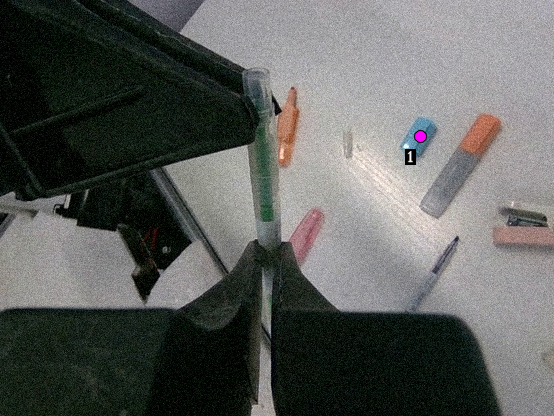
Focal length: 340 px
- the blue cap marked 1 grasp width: 26 millimeters.
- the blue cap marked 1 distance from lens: 373 millimeters.
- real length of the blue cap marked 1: 47 millimeters.
